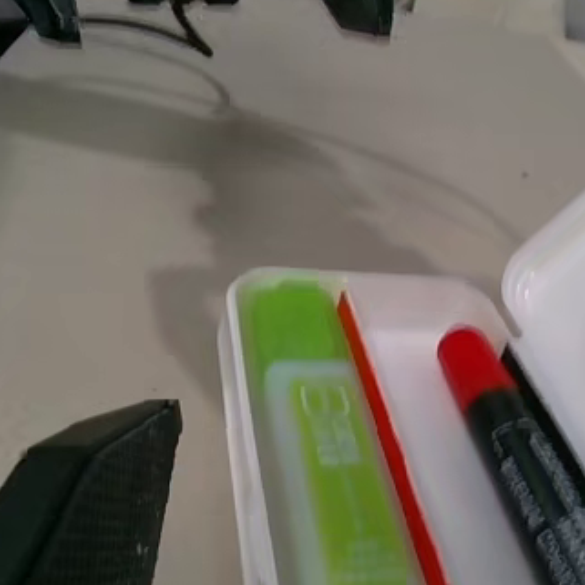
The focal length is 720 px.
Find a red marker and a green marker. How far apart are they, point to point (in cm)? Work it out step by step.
Red marker: pixel (569, 542), depth: about 16.5 cm
Green marker: pixel (359, 580), depth: about 14.9 cm
Difference across the image: about 4.8 cm
Depth difference = 16.5 - 14.9 = 1.6 cm
Straight-line distance = sqrt(difference across the image^2 + depth difference^2) = sqrt(4.8^2 + 1.6^2) = 5.1 cm
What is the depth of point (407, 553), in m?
0.158
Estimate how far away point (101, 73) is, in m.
0.358
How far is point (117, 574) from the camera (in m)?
0.077
